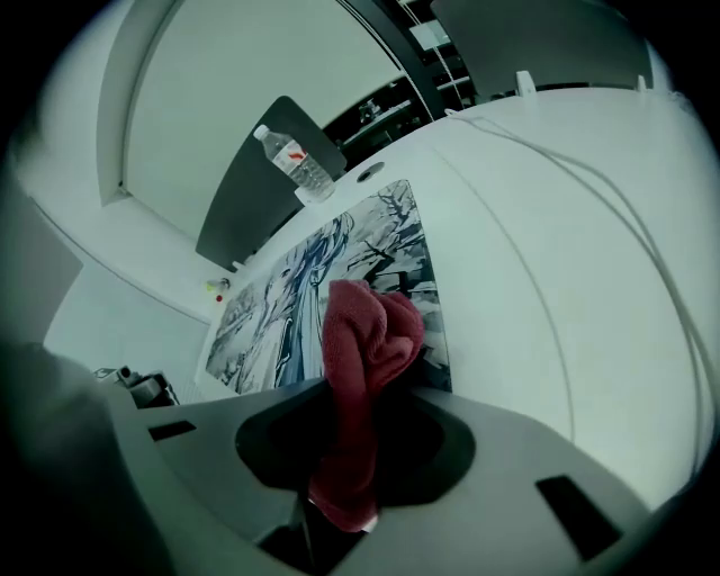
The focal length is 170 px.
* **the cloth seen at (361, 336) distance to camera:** 0.089 meters
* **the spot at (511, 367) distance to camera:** 0.067 meters
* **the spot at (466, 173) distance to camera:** 0.146 meters
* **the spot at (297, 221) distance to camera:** 0.466 meters
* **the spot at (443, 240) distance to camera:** 0.130 meters
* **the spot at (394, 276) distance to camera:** 0.146 meters
